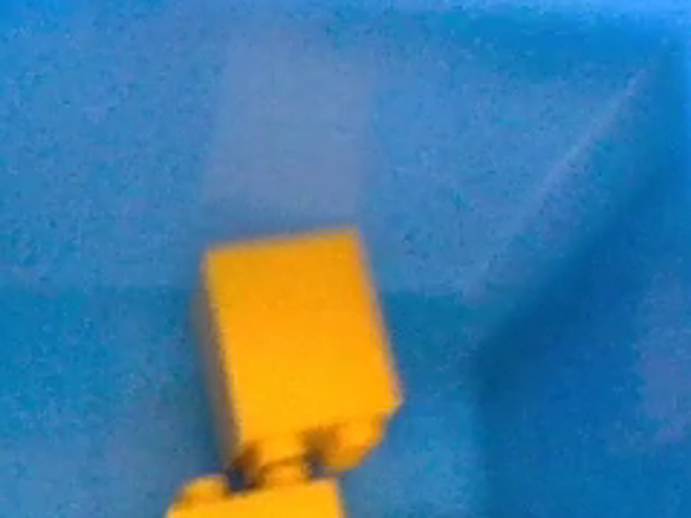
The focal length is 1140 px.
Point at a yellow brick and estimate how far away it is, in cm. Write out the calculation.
Position in the image: (293, 337)
Endpoints: (281, 237), (315, 460)
Apparent size = sqrt((315 - 281)^2 + (460 - 237)^2) = 226 px
Actual size: about 4.5 cm
Distance from the camera = focal length * actual size / apparent size = 1140 * 4.5 / 226 = 22.7 cm
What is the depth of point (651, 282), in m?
0.184
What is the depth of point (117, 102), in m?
0.181
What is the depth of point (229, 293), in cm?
22.0
